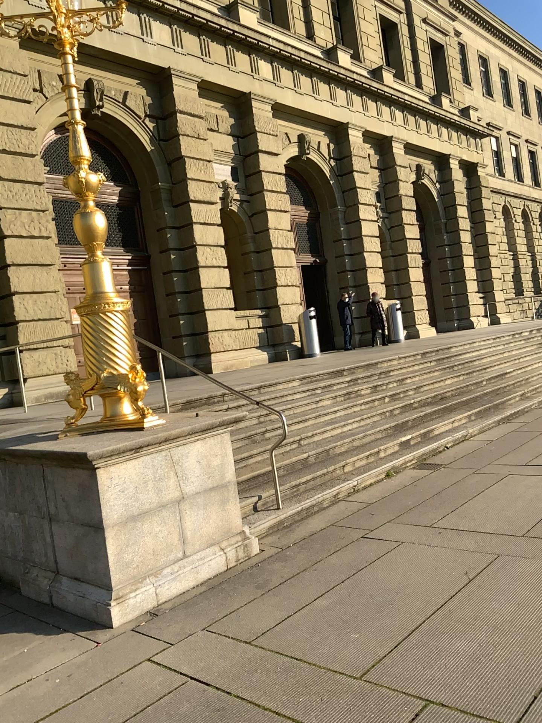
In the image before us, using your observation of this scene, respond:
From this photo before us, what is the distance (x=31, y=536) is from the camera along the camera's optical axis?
14.8 ft

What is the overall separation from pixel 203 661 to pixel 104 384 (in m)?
2.21

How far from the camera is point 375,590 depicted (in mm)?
3756

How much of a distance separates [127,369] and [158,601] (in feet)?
5.51

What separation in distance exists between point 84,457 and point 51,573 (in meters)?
1.08

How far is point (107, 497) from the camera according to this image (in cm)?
394

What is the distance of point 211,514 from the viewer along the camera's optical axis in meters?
4.59

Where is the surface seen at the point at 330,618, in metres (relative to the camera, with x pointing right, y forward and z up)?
(0.35, 3.47, -1.53)

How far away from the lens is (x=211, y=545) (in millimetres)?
4559

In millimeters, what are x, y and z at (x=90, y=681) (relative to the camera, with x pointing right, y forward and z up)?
(-942, 3162, -1717)

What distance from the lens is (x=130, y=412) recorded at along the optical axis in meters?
4.63

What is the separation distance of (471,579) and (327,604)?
0.91 m

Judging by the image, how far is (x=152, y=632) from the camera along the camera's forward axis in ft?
12.0

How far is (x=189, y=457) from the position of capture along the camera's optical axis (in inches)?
175

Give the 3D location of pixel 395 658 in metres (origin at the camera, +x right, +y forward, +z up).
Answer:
(0.61, 2.94, -1.49)

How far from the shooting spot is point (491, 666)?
9.07 ft
